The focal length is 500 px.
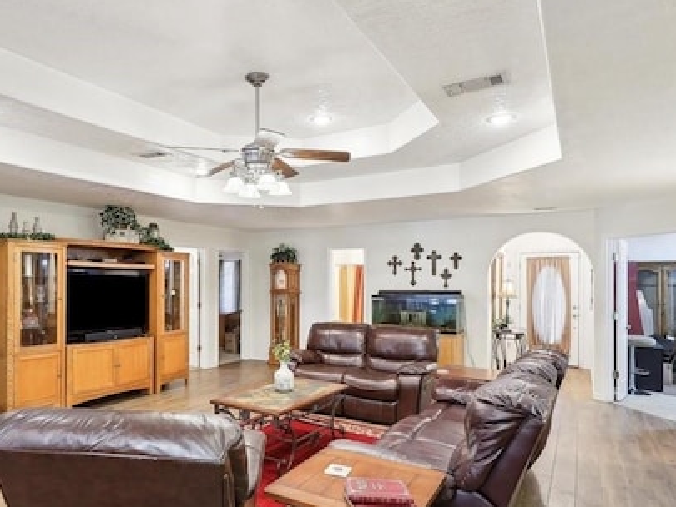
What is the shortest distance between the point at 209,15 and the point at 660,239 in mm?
8171

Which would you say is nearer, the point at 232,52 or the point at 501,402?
the point at 501,402

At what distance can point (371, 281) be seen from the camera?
26.9ft

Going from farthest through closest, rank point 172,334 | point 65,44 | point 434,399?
point 172,334 > point 434,399 > point 65,44

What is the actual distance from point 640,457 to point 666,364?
4015mm

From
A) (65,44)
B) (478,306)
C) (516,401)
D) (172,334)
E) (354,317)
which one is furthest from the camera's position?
(354,317)

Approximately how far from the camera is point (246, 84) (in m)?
3.47

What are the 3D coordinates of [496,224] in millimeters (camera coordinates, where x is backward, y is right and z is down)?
(-7479, 2181, -390)

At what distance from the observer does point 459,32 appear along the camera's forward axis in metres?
2.47

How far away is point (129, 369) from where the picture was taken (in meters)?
5.61

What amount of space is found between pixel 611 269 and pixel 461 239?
191cm

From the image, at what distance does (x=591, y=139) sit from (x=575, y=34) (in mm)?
1645

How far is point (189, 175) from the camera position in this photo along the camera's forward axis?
212 inches

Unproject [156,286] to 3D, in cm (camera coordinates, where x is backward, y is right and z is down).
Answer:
(-605, -233, 42)

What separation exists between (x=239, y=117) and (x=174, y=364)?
3.68 m

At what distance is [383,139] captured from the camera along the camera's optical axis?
4.60m

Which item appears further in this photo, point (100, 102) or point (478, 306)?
point (478, 306)

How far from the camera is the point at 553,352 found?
12.9 feet

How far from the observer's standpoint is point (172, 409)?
16.9 feet

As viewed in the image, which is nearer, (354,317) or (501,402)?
(501,402)

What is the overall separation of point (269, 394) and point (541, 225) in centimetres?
476

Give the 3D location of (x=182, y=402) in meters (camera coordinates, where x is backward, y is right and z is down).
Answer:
(-5.58, -1.85, 1.77)

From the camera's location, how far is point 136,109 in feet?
12.2
